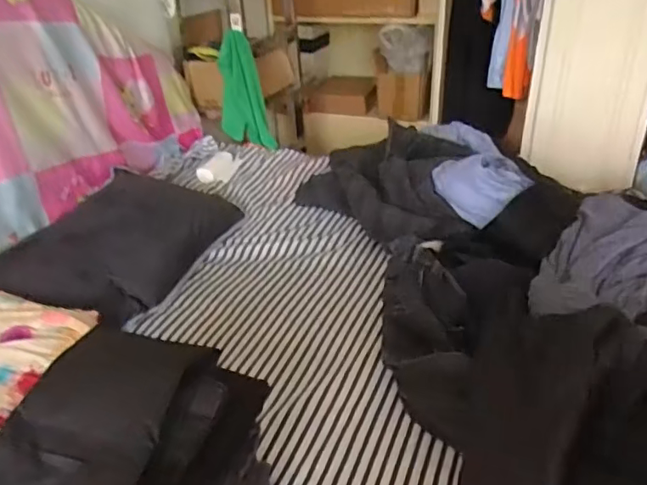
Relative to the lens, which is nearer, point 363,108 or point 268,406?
point 268,406

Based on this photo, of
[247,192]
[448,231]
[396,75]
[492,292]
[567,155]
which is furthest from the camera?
[396,75]

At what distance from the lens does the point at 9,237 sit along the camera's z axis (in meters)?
1.28

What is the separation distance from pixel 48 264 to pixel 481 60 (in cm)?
161.1

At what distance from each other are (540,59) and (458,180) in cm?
106.7

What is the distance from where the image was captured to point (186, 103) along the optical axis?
184.6 cm

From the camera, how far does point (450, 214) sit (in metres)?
1.20

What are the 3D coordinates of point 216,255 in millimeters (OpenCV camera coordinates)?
(-254, 31, 1339)

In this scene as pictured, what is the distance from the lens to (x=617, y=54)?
5.899ft

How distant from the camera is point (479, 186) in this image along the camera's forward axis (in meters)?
1.09

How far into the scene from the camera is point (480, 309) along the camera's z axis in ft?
2.96

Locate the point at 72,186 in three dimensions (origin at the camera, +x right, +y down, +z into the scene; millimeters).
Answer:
(-638, -141, 1430)

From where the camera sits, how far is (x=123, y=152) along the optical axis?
1540 mm

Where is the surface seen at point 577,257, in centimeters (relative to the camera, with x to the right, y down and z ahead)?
(44.8, 2.6, 99.1)

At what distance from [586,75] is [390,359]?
140.3 cm

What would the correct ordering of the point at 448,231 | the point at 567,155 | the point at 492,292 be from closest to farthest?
the point at 492,292 → the point at 448,231 → the point at 567,155

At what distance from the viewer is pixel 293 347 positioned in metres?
1.10

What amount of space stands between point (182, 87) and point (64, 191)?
58.5 cm

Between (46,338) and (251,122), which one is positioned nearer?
(46,338)

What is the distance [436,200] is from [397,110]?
46.97 inches

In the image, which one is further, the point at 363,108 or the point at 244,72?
the point at 363,108

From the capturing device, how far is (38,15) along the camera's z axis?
4.179ft

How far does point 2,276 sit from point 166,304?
0.32 m
